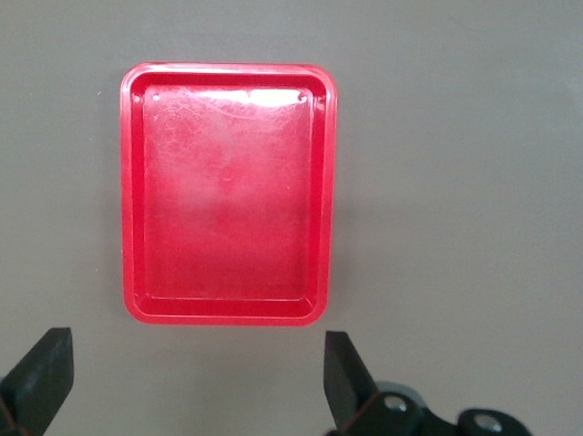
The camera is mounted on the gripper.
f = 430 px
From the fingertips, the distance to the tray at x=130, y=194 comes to 39 cm.
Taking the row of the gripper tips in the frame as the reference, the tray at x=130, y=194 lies above it.
